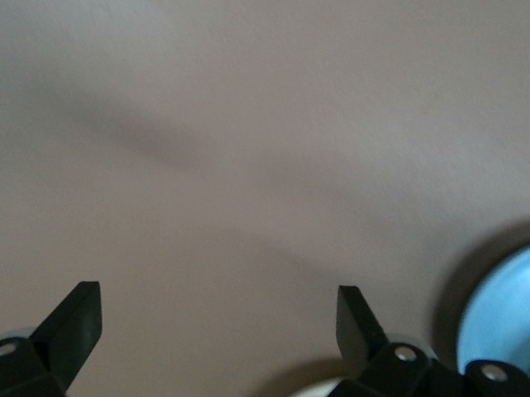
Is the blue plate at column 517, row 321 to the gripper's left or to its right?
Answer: Right
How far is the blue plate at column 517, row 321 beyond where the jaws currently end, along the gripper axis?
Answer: 16.8 cm
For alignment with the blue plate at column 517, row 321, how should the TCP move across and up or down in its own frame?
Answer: Right 24.2 cm; down 9.7 cm
